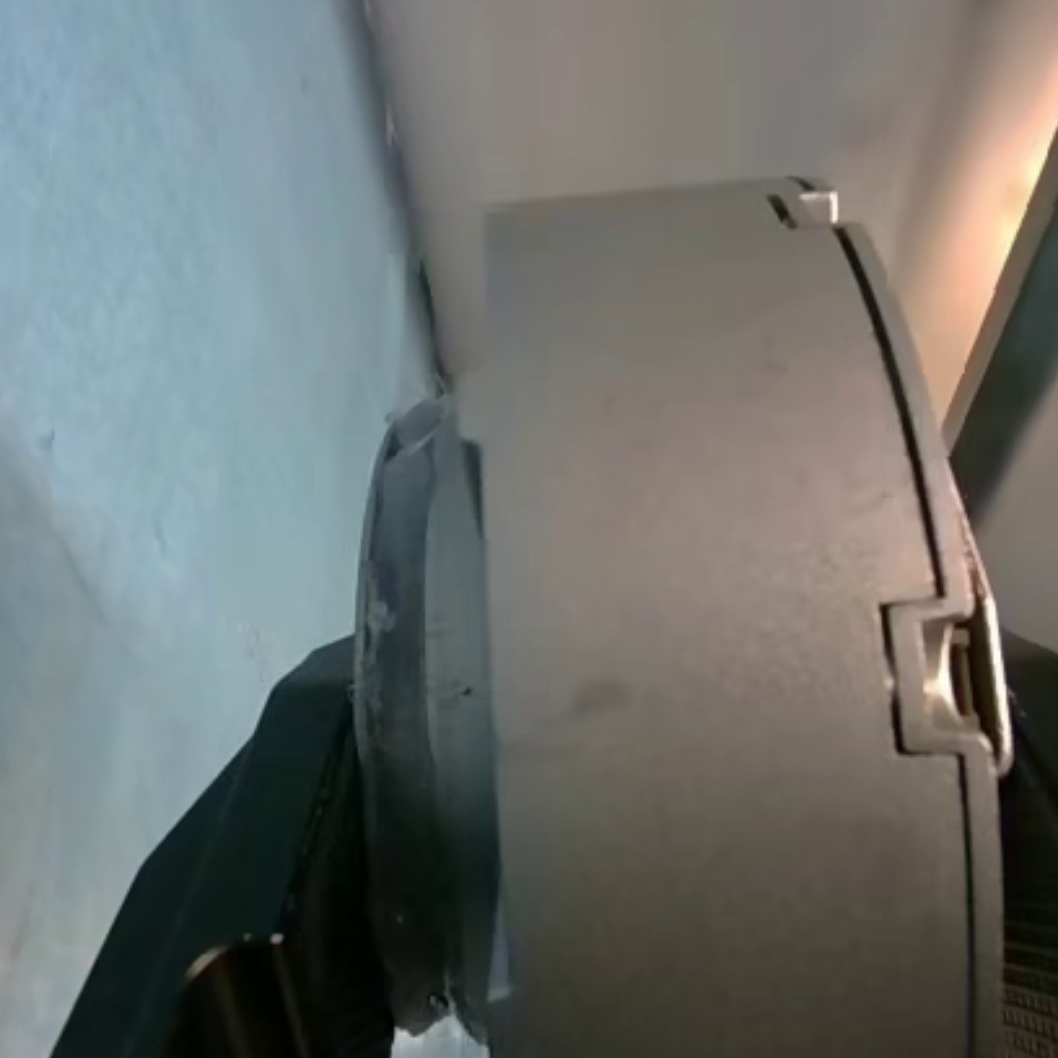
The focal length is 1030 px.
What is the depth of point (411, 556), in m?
0.08
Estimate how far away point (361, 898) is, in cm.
7.3
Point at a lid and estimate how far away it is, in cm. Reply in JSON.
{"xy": [416, 735], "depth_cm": 7.2}
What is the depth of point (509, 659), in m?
0.06
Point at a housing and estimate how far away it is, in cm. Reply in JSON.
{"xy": [719, 657], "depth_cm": 6.5}
